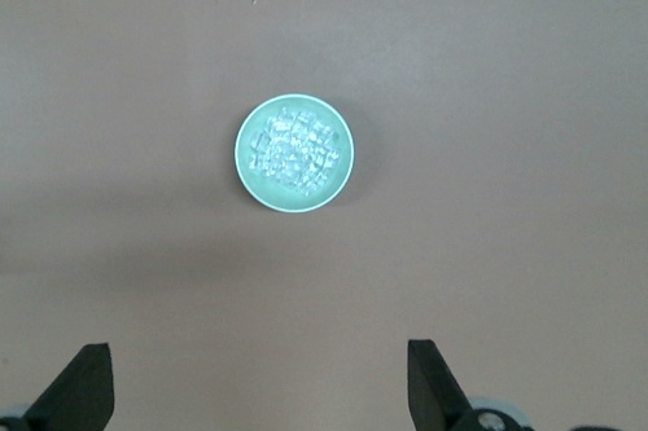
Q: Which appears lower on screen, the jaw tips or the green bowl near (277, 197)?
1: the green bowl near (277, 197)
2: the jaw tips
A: 2: the jaw tips
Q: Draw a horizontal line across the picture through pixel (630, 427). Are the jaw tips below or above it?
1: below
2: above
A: 2: above
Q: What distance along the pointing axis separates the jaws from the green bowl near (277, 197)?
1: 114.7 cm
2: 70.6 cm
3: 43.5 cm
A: 3: 43.5 cm
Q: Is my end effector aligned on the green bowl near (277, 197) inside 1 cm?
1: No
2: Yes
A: 1: No
